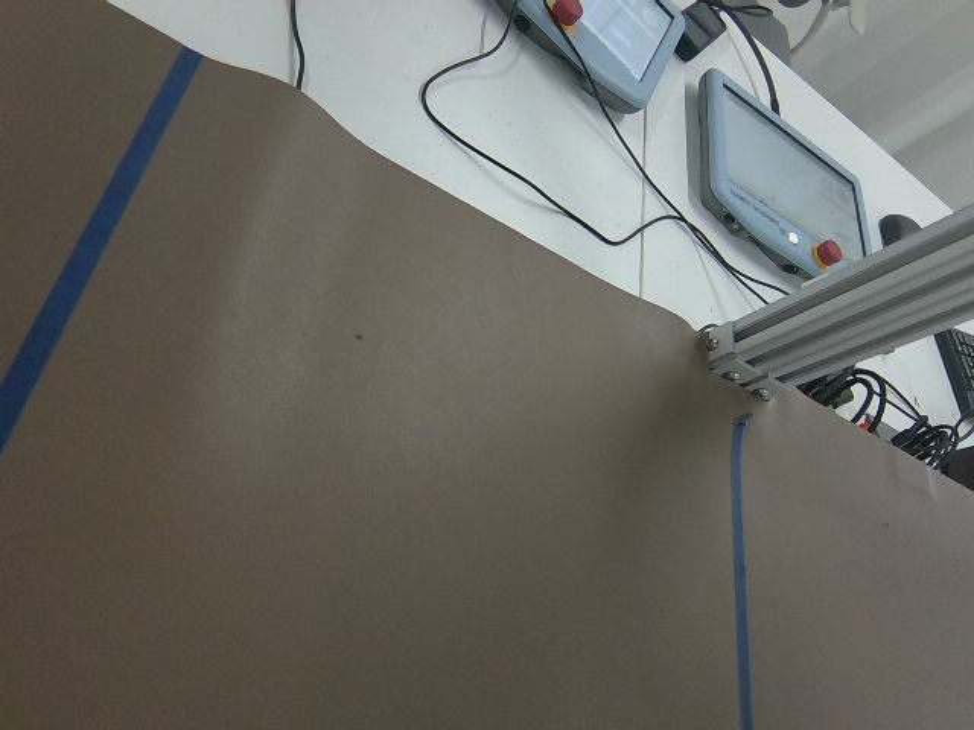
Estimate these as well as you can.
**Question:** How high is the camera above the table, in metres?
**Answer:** About 0.29m.

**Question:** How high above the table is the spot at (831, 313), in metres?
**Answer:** About 0.10m.

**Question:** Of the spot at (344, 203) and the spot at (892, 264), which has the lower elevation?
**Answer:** The spot at (344, 203).

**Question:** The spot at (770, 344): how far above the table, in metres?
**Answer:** About 0.05m.

